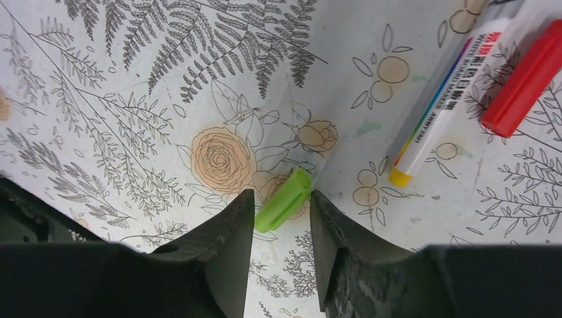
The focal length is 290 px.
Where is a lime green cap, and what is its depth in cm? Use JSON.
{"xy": [283, 201], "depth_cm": 15.1}
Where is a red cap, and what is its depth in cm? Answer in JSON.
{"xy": [523, 82], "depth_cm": 10.1}
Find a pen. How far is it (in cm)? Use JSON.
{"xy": [437, 112], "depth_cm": 11.4}
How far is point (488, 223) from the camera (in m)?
0.132
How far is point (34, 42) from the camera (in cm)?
17.0
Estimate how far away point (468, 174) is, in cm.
12.7
